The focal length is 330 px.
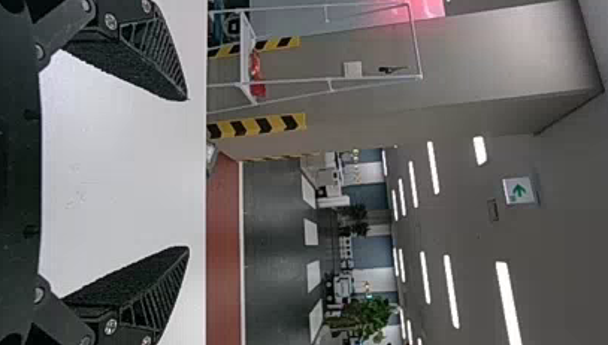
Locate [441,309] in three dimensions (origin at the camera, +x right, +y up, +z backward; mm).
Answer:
(2903, -2905, -6737)

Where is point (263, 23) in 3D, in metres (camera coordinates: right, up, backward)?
(-0.301, 1.118, -2.425)

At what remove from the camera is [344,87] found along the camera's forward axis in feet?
7.44

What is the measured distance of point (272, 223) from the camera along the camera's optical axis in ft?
14.13

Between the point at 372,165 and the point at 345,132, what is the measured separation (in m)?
10.10

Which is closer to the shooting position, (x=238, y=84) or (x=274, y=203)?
(x=238, y=84)

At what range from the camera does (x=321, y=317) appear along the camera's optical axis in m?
7.87

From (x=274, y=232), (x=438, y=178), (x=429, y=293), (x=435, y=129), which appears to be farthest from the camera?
(x=429, y=293)

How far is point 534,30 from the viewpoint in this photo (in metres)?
2.12

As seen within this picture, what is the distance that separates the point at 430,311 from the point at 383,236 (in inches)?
172.75

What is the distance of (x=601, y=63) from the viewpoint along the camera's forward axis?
6.453 ft

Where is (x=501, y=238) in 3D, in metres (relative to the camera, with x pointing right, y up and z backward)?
(2.247, -0.750, -3.613)

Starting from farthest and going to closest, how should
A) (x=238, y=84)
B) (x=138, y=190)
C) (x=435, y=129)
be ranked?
(x=435, y=129) > (x=238, y=84) > (x=138, y=190)

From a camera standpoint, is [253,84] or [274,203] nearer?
[253,84]

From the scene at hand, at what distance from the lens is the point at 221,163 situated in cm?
282.5

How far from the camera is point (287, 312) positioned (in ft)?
15.20

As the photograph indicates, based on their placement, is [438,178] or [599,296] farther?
[438,178]

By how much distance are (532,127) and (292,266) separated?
12.595 ft

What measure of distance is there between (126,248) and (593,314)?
3.07 meters

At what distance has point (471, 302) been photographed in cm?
482.7

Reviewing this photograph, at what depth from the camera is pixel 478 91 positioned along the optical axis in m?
2.09

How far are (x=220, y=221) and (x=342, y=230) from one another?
33.047 ft

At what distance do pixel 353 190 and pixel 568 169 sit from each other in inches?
392.73
